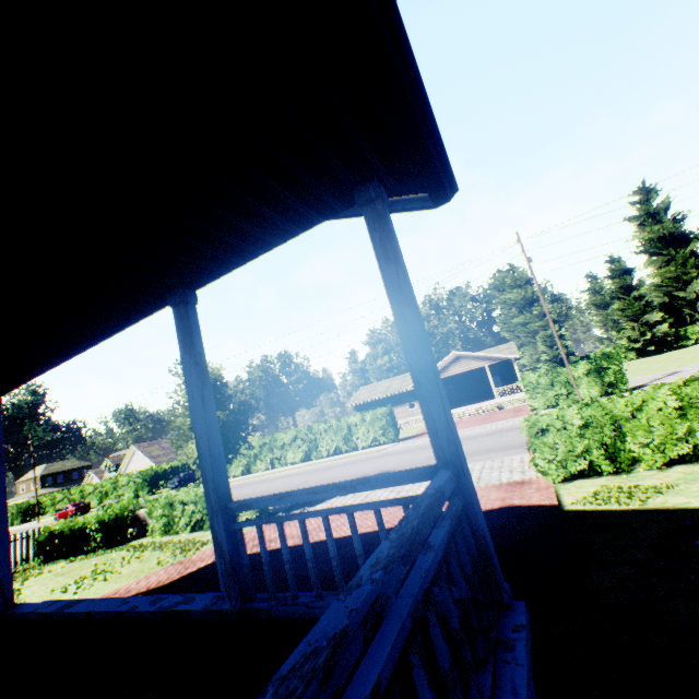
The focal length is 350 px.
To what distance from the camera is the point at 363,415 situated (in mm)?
30125

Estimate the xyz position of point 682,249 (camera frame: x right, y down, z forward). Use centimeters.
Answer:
(5822, -1750, 6119)

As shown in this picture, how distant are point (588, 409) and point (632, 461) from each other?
4.97ft

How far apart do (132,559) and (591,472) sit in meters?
13.6

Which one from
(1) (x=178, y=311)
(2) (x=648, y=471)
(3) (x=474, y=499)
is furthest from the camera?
(2) (x=648, y=471)

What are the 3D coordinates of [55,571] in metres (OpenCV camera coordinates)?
(-8.95, 6.76, 10.63)

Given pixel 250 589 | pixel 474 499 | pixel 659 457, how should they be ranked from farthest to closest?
pixel 659 457 → pixel 250 589 → pixel 474 499

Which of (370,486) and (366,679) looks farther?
(370,486)

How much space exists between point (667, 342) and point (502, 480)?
62256mm

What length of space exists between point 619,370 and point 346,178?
2673 cm

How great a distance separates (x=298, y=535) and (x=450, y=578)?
5.96 metres

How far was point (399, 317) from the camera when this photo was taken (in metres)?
2.86

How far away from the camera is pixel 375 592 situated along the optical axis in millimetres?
1120

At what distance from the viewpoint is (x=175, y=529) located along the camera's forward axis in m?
15.1

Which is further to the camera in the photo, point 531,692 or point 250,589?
point 250,589

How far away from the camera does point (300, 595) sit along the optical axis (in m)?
3.39

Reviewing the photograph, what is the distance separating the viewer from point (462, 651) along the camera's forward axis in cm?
172

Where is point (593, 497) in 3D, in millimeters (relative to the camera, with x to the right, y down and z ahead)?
(5241, 3177, 7504)

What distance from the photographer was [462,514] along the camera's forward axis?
98.0 inches

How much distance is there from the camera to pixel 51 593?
9016mm

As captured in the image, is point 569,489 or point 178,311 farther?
point 569,489

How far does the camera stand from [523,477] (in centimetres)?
1055

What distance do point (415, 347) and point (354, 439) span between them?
28423 mm
